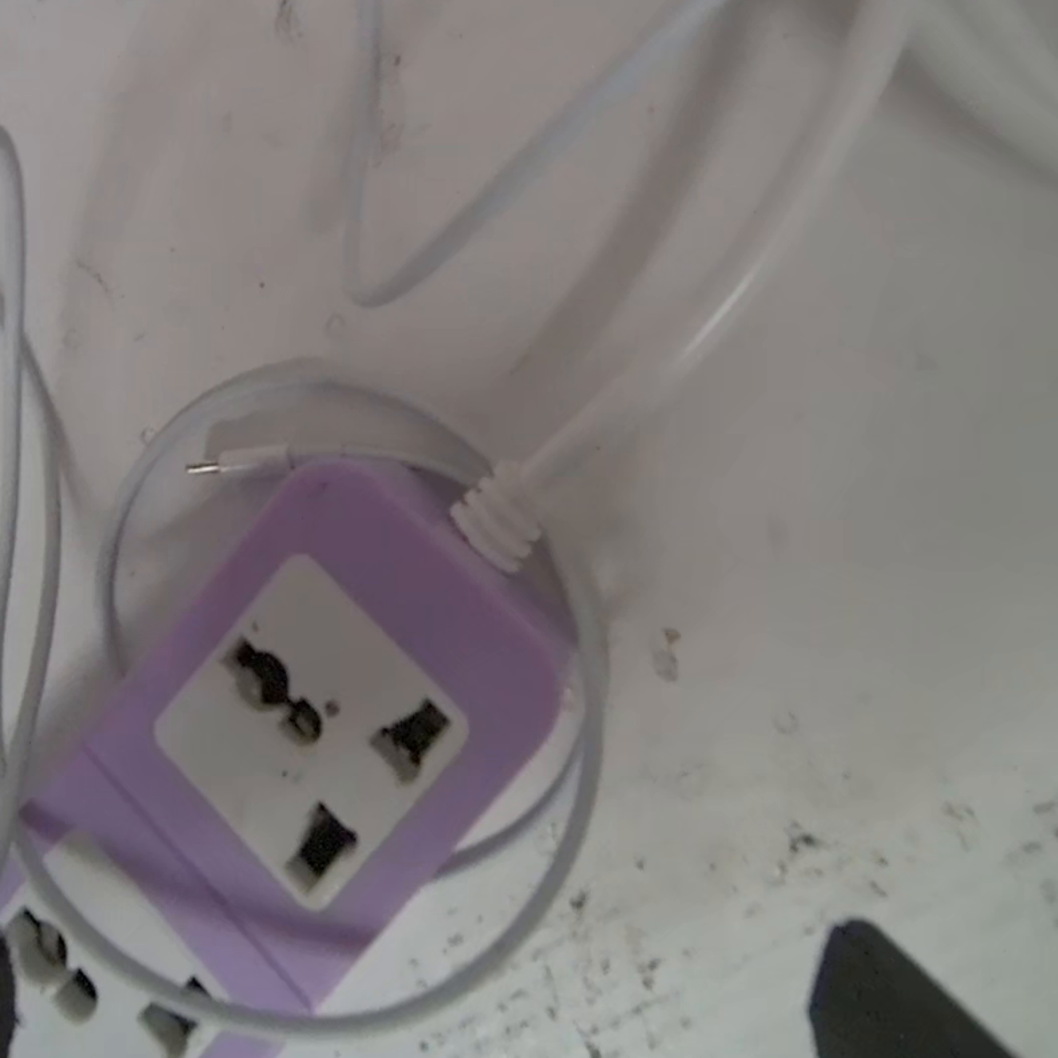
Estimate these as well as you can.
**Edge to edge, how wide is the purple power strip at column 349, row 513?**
6.5 cm, roughly.

